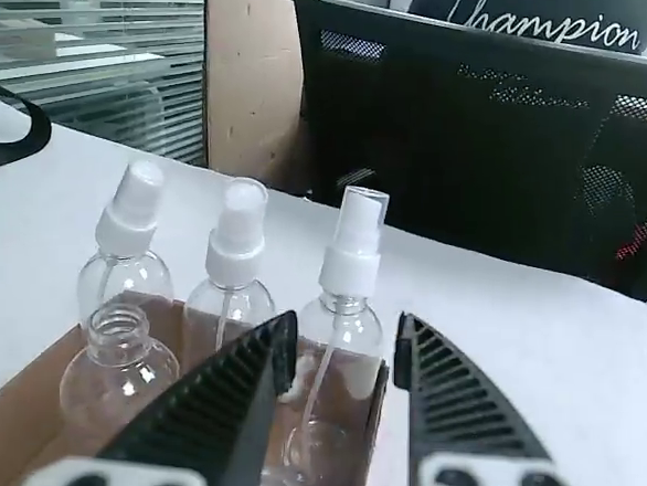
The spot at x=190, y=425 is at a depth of 0.088 m.
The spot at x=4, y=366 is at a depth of 0.293 m.
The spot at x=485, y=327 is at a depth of 0.371 m.
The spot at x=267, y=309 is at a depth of 0.226 m.
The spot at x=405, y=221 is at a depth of 0.654 m.
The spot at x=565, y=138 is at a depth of 0.480 m.
